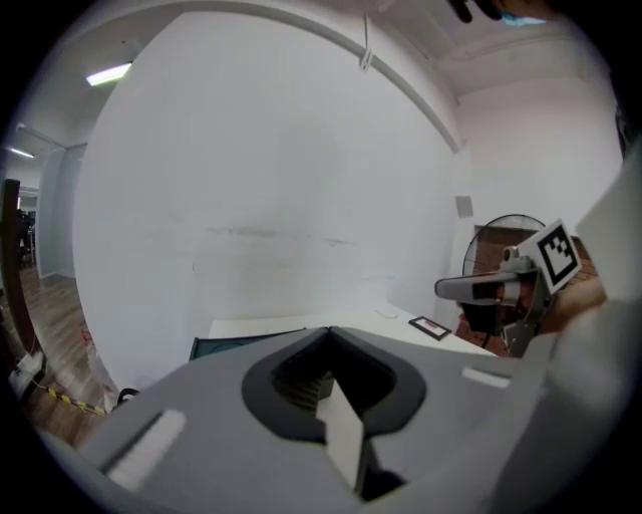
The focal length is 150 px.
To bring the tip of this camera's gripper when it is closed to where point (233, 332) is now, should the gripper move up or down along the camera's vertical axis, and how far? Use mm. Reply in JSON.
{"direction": "down", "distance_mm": 162}

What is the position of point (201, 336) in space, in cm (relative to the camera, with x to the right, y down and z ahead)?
(-38.7, 25.6, 36.9)

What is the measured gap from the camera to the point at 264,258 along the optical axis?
43.9cm

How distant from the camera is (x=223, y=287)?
392 millimetres

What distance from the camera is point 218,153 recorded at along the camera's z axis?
32.1 centimetres

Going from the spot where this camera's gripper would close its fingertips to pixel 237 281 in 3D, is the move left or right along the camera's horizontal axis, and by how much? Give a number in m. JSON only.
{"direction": "left", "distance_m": 0.262}

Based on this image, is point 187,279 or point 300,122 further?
point 300,122

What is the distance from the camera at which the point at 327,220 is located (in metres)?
0.52

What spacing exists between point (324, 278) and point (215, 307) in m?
0.38

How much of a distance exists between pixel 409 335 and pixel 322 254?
1.412 feet

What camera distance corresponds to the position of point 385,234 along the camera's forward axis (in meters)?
0.67

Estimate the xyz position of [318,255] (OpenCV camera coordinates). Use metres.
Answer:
(-0.016, -0.002, 0.522)

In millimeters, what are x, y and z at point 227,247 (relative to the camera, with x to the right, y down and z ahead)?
(-269, -25, 384)

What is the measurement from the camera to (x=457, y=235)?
1154mm

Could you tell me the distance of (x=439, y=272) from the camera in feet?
3.50

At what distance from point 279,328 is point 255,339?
0.17m

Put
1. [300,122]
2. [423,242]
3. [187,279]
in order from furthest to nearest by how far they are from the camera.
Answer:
[423,242]
[300,122]
[187,279]

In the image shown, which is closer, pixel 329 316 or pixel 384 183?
pixel 329 316

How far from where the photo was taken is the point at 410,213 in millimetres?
739

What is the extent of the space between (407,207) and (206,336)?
1.03 meters

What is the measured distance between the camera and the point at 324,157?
46.8cm

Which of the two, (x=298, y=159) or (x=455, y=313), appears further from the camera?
(x=455, y=313)

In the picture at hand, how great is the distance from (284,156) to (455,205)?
1514 mm

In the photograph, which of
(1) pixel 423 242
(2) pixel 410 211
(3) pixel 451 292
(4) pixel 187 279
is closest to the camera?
(3) pixel 451 292

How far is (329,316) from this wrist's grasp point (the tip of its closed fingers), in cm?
47.3

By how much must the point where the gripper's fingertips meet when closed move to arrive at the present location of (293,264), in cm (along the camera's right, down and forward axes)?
(-10.4, -2.6, 37.6)
